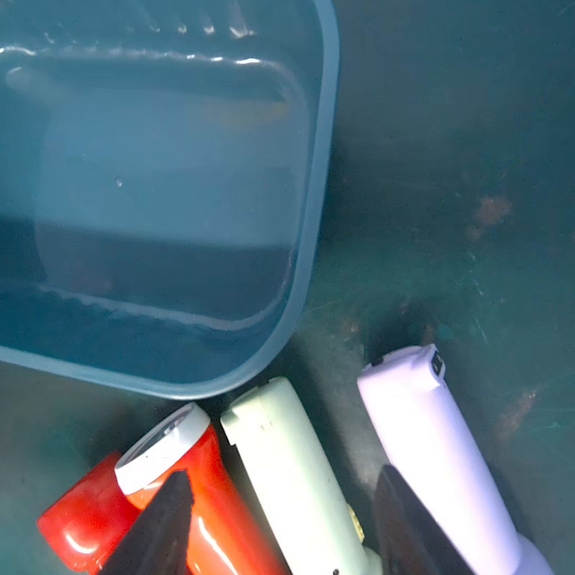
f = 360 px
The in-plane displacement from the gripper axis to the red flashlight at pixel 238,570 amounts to 2.1 cm to the left and 10.1 cm down.
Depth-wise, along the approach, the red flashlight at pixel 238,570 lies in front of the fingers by 4.0 cm.
